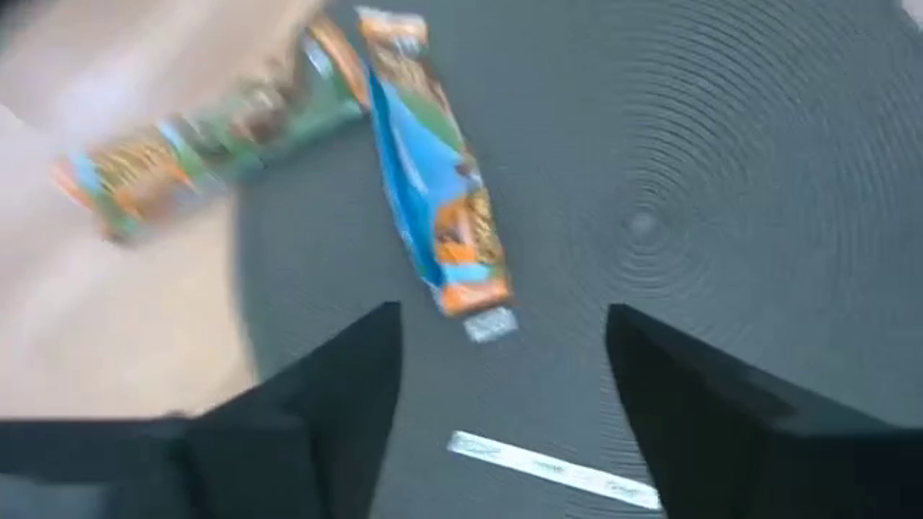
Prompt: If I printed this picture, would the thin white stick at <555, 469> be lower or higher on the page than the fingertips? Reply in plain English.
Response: The thin white stick at <555, 469> is lower in the picture.

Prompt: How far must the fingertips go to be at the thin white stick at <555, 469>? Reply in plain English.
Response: 12.8 cm from the fingertips.

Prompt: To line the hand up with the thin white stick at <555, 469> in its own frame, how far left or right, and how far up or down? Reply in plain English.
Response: The gripper should go 3.2 cm to the right and 10.6 cm down.

